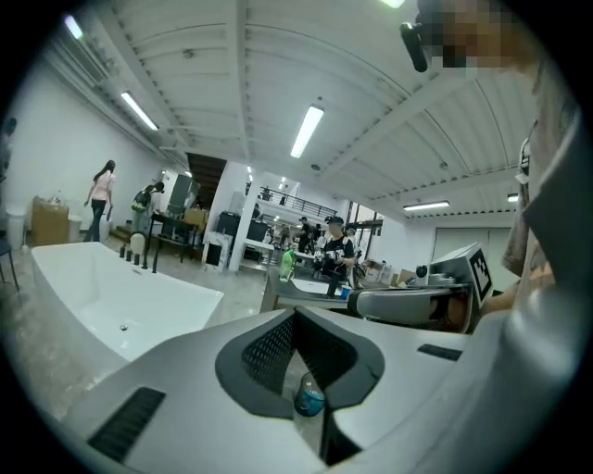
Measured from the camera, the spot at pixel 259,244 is 312 cm away.
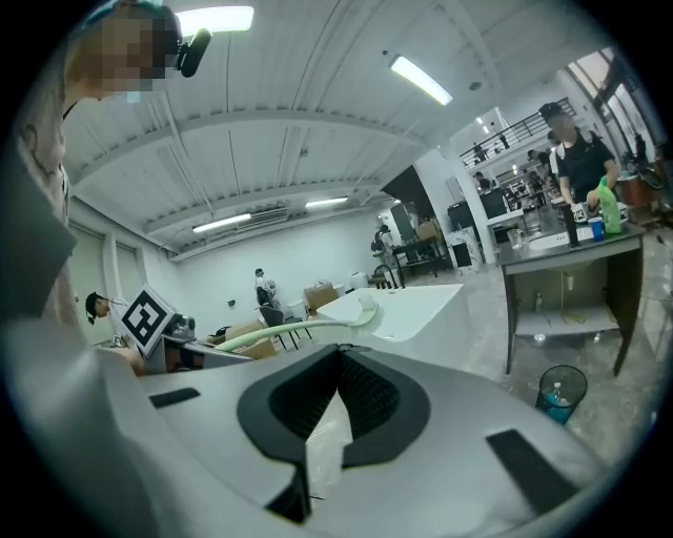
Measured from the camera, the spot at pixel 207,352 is 15 cm away.
